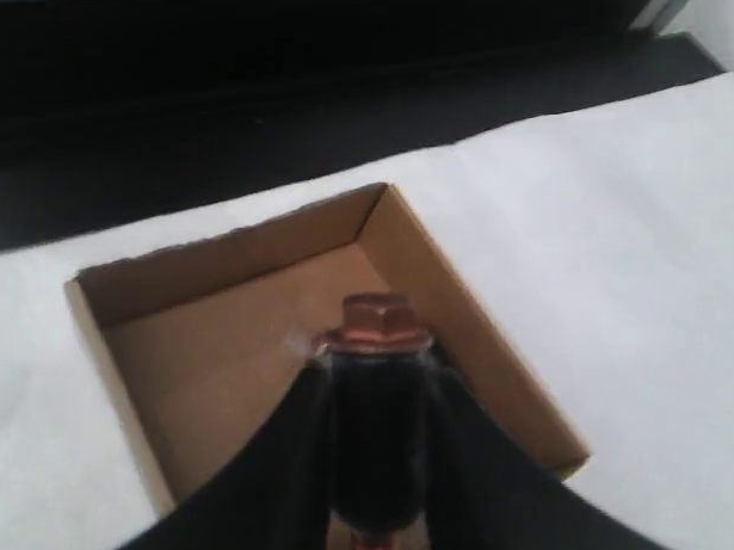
[request] What's the range from the camera to the spot at column 102, row 408? Use a full sentence.
[reply] The spot at column 102, row 408 lies at roughly 217 millimeters from the camera.
[request] What's the range from the camera to the spot at column 463, row 481? Use a full sentence.
[reply] The spot at column 463, row 481 lies at roughly 79 millimeters from the camera.
[request] What's the range from the camera to the spot at column 468, row 469? Use a full sentence.
[reply] The spot at column 468, row 469 lies at roughly 80 millimeters from the camera.
[request] What's the range from the camera to the spot at column 362, row 351? Use a full sentence.
[reply] The spot at column 362, row 351 lies at roughly 105 millimeters from the camera.
[request] What's the range from the camera to the spot at column 386, row 379? Use a full sentence.
[reply] The spot at column 386, row 379 lies at roughly 104 millimeters from the camera.
[request] What's the range from the camera to the spot at column 45, row 91? Use a full sentence.
[reply] The spot at column 45, row 91 lies at roughly 287 millimeters from the camera.
